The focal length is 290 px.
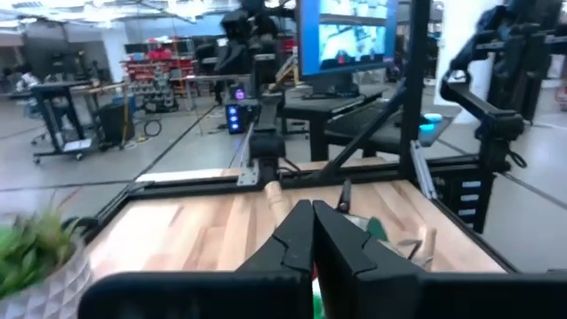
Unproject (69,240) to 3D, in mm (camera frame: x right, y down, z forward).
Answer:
(-266, 100, 356)

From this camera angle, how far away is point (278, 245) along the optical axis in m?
0.070

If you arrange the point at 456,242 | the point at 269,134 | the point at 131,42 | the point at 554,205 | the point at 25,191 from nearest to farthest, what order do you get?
the point at 456,242 → the point at 269,134 → the point at 554,205 → the point at 25,191 → the point at 131,42

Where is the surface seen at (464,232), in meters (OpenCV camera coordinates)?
(0.338, 0.136, 0.531)

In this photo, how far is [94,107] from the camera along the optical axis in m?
4.927

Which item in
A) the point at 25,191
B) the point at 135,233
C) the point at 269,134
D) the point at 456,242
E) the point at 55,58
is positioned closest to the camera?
the point at 456,242

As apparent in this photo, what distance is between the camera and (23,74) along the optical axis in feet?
13.515

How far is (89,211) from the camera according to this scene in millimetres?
2634

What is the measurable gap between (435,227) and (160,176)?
73.3cm

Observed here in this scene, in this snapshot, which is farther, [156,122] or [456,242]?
[156,122]

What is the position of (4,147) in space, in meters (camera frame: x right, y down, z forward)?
(-4.638, -0.199, 4.789)

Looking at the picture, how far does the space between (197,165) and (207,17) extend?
9.317 ft

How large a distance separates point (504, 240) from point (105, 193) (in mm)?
3542

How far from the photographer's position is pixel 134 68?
201.21 inches

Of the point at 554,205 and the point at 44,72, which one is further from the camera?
the point at 44,72

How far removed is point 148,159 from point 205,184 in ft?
11.498

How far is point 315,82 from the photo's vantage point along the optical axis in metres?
1.264

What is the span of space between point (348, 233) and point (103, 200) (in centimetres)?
330.6

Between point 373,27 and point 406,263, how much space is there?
1.340 m

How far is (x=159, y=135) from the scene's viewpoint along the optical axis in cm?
510.8

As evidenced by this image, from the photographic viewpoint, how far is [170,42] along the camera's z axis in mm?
5052

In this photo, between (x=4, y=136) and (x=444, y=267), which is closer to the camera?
(x=444, y=267)

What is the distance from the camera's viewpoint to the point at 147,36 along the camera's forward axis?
16.340 feet
